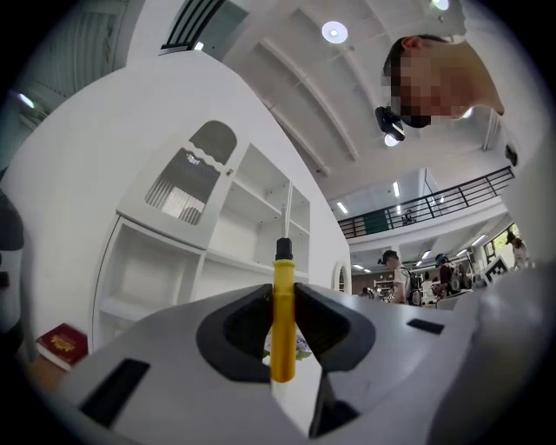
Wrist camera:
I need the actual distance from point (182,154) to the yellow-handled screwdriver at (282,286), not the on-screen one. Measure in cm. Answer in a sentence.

The distance from point (182,154) to the yellow-handled screwdriver at (282,286) is 54.9 cm.

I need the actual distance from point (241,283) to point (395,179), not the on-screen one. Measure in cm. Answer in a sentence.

The distance from point (241,283) to point (395,179) is 554.1 cm.

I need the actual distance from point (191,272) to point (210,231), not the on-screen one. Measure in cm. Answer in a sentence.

The distance from point (191,272) to point (210,231) is 16.5 cm.

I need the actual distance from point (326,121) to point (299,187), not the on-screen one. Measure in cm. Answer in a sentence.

The distance from point (326,121) to point (299,187) is 431.3 cm.

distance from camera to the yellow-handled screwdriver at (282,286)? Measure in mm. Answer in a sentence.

The camera is separated from the yellow-handled screwdriver at (282,286) by 99 mm.

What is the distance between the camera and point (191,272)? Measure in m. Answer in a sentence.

The camera sees point (191,272) at a depth of 0.392 m.

